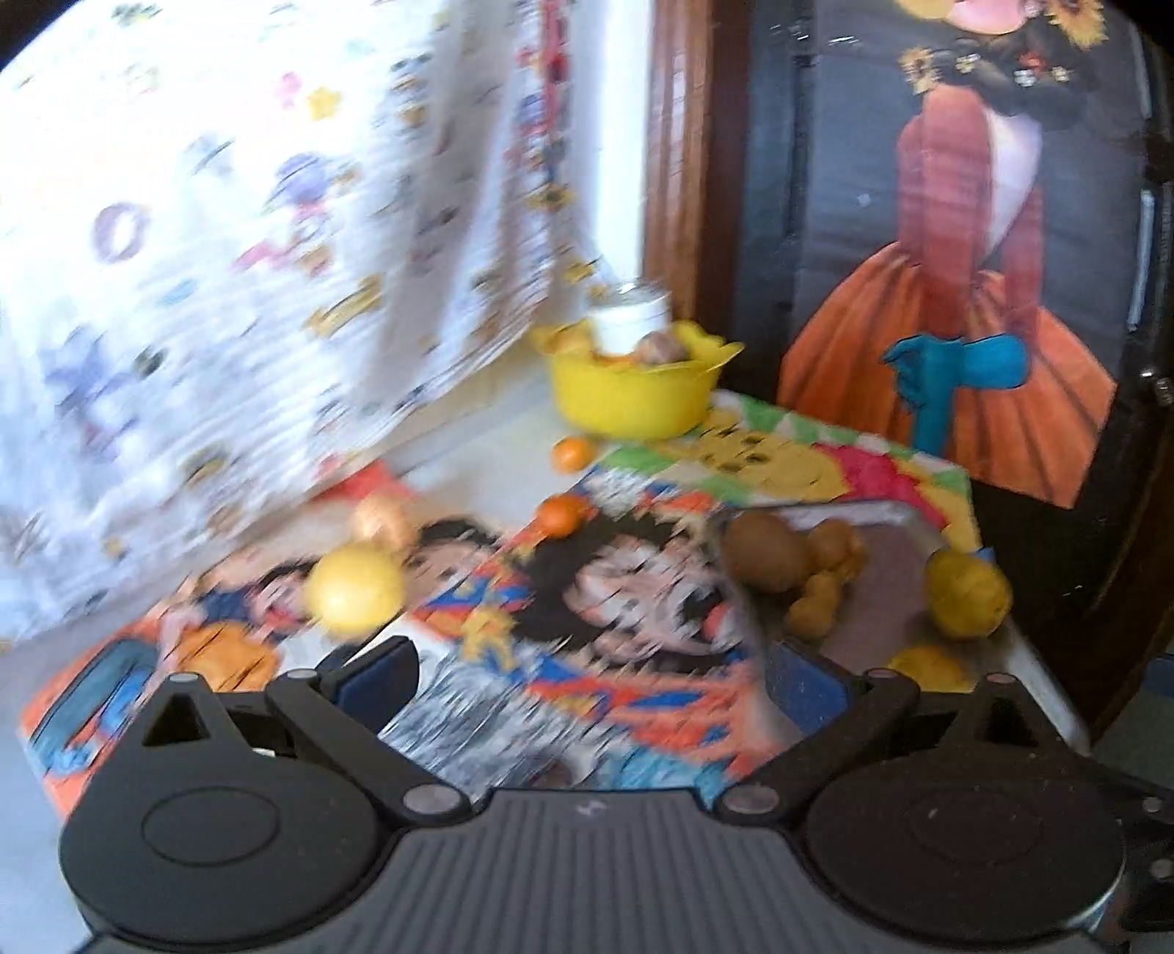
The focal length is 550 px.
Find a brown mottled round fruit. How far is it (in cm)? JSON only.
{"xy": [768, 558], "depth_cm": 34.3}
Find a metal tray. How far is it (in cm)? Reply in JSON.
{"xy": [882, 621], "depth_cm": 32.8}
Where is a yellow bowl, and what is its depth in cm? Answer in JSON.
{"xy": [629, 402], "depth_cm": 51.0}
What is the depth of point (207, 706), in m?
0.07
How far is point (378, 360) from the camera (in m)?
0.38
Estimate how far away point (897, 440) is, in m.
0.80
